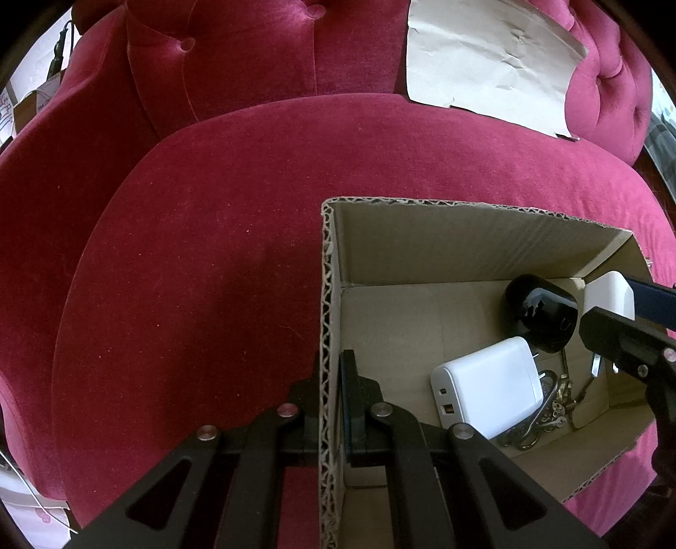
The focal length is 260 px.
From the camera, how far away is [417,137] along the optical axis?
0.210 metres

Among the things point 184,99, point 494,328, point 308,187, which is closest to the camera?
point 494,328

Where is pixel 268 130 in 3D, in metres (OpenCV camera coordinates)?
(-0.069, -0.171, 0.233)

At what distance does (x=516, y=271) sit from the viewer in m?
0.131

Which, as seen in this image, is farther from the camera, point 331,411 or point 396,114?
point 396,114

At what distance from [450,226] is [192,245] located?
6.72 inches

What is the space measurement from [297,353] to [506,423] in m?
0.111

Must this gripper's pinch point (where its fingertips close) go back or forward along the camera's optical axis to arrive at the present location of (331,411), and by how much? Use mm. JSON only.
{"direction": "back", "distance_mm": 65}

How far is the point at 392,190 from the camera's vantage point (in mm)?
180

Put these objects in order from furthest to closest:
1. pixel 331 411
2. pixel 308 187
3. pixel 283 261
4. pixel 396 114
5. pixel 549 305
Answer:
pixel 396 114 > pixel 308 187 > pixel 283 261 > pixel 549 305 > pixel 331 411

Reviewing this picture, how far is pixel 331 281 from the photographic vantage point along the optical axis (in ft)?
0.262

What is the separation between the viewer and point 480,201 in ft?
0.567

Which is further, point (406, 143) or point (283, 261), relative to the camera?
point (406, 143)

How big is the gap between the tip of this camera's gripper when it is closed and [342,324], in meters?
0.019

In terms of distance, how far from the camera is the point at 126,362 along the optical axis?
135mm

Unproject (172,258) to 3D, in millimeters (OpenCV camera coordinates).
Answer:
(-122, -24, 169)

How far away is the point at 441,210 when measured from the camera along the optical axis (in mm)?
90

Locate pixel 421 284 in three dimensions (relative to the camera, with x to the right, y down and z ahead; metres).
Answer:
(0.051, -0.003, 0.145)

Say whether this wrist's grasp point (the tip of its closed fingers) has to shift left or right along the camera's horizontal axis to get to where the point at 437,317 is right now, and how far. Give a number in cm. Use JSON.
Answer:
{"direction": "right", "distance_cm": 5.8}

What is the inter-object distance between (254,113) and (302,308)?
0.272m

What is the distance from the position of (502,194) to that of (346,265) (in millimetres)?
161

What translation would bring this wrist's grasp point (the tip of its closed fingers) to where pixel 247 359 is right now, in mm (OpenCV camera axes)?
(-47, 3, 3)

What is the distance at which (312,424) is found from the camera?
68 millimetres

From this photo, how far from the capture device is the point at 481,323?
133 millimetres

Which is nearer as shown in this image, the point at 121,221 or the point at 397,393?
the point at 397,393

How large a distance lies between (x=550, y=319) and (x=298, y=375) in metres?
0.134

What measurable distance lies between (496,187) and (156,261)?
28.7 centimetres
